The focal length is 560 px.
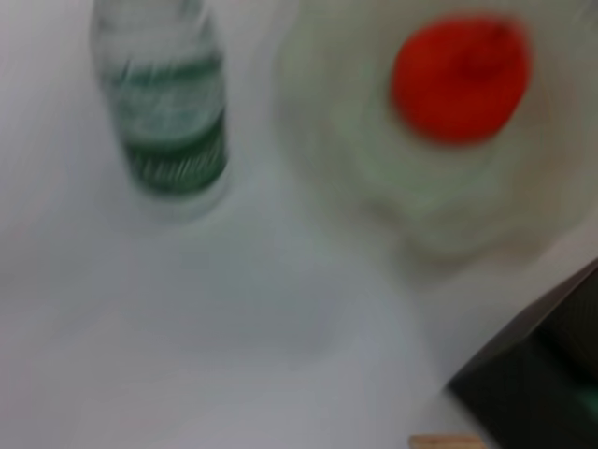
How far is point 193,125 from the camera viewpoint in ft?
0.89

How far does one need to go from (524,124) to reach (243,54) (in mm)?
207

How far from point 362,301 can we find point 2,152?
0.25 meters

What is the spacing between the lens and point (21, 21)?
16.45 inches

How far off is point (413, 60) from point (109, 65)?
0.665 feet

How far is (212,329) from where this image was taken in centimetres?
32.8

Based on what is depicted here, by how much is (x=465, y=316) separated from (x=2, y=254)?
0.28m

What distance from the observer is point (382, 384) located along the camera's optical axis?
0.32m

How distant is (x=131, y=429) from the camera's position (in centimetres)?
30.1

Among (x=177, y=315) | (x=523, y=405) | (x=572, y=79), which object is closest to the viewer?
(x=523, y=405)

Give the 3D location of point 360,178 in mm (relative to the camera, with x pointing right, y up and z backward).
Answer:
(37, 32, -381)

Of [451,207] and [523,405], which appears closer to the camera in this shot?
[523,405]

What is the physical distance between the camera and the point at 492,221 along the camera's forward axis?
37.5 cm

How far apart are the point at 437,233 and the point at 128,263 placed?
0.20m

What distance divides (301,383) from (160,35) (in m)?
0.20

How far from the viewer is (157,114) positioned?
0.843 ft

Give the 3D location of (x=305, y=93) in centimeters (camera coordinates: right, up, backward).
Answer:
(0.0, 9.0, -38.4)

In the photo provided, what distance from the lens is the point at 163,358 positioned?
0.32 metres

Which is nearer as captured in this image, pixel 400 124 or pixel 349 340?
pixel 349 340

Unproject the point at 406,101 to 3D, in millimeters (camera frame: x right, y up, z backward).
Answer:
(66, 80, -367)

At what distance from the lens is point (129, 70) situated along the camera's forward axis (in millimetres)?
238

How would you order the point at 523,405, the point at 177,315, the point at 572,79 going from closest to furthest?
the point at 523,405 < the point at 177,315 < the point at 572,79

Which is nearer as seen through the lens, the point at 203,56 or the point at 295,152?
the point at 203,56
